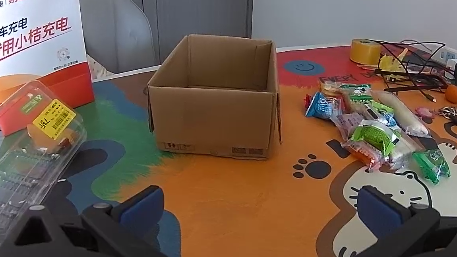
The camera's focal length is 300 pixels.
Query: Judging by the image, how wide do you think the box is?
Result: about 152 mm
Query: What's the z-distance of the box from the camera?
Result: about 327 mm
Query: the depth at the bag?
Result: about 352 mm
